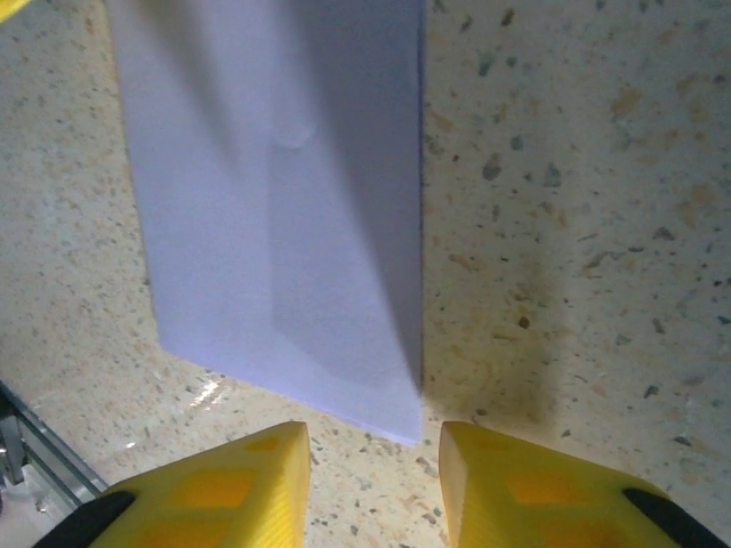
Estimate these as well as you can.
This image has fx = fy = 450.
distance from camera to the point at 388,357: 0.10m
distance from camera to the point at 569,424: 0.08m
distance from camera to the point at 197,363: 0.15m
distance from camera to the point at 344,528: 0.13m
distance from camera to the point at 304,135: 0.10m
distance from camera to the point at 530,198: 0.07m
